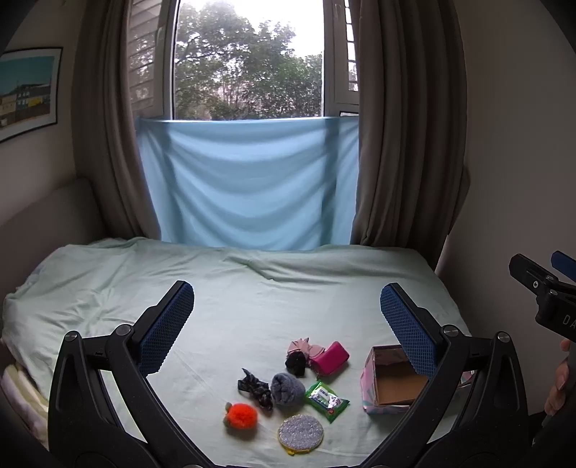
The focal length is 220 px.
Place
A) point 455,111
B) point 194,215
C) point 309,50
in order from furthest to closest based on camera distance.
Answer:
point 194,215 > point 309,50 > point 455,111

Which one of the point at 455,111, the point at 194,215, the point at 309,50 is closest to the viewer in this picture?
the point at 455,111

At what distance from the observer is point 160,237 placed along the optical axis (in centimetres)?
105.6

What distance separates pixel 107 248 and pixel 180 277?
0.530 meters

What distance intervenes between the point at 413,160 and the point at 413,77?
1.142 ft

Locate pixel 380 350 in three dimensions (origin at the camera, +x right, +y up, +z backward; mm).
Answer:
(233, -304, -445)

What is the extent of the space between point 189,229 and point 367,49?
3.808ft

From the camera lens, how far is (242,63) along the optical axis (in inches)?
30.55

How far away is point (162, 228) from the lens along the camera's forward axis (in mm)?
1085

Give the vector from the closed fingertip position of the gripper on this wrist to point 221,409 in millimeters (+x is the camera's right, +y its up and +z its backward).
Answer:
(-158, -415, -256)

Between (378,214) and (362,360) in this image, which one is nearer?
(362,360)

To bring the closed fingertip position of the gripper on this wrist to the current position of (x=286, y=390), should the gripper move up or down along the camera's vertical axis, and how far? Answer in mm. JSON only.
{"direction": "down", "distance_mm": 339}

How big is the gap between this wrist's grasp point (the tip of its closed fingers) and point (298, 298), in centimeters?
65.9

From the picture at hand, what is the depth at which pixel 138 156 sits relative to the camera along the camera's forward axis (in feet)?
2.656

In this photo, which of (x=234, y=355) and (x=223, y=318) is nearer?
(x=234, y=355)

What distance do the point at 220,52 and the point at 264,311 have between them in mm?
1103

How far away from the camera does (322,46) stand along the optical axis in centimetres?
73.8

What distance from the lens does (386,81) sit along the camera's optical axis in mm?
618

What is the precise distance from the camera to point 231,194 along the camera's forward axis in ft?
3.329

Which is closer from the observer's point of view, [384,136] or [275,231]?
[384,136]

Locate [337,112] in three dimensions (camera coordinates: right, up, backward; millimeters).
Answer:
(226, 501, -858)

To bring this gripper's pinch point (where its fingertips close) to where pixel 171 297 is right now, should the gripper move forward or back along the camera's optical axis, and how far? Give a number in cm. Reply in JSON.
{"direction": "back", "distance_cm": 3.6}

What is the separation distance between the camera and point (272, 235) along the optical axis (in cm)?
109.7

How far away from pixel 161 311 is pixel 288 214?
0.976 m

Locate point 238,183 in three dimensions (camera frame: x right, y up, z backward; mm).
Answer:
(-219, 199, -992)

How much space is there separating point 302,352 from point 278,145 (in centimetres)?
80.5

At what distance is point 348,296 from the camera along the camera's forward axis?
0.746 m
